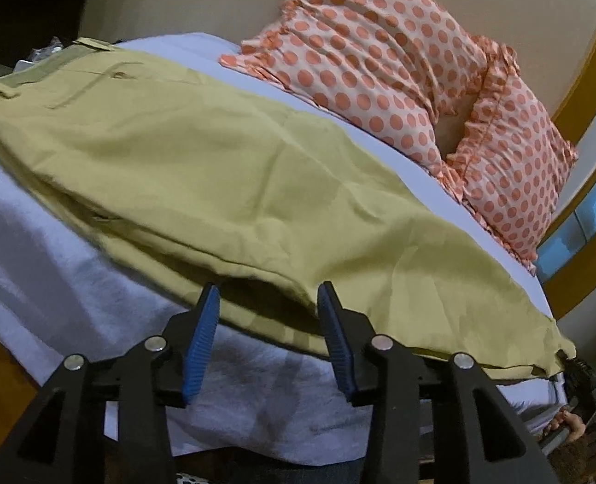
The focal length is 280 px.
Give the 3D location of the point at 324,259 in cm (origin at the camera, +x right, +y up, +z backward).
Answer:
(1.8, -1.2, -19.0)

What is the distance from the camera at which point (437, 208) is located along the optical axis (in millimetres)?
424

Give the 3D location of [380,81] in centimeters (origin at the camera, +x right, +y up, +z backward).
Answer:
(15.9, 28.9, -44.6)

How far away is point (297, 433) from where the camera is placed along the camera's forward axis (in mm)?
164

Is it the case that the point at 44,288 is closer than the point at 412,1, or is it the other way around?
the point at 44,288

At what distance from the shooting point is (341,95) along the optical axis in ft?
1.39

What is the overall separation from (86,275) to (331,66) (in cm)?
46.0

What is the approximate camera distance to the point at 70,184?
3.98 inches

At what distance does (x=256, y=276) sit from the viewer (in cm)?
12.2

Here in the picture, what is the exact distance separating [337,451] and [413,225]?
0.21 m

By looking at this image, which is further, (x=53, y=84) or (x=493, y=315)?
(x=493, y=315)

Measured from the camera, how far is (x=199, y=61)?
1.097ft

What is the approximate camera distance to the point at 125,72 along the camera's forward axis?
0.17 m

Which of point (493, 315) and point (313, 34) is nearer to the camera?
point (493, 315)

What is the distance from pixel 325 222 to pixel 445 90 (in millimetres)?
532

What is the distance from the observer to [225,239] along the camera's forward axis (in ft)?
0.41

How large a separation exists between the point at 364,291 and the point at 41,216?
0.21m
